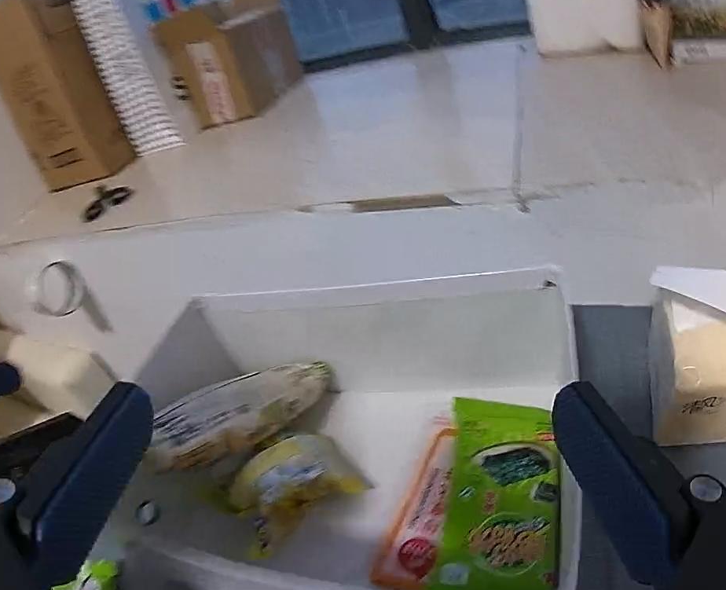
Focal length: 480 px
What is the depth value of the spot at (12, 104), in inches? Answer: Its depth is about 27.1in.
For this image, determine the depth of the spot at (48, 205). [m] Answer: The spot at (48, 205) sits about 0.756m away.
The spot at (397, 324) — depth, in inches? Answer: Roughly 13.5in.
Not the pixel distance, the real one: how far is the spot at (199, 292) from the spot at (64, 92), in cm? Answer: 44.7cm
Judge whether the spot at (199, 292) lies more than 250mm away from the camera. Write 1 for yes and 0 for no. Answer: 1
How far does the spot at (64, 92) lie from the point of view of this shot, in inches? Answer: About 24.9in from the camera.
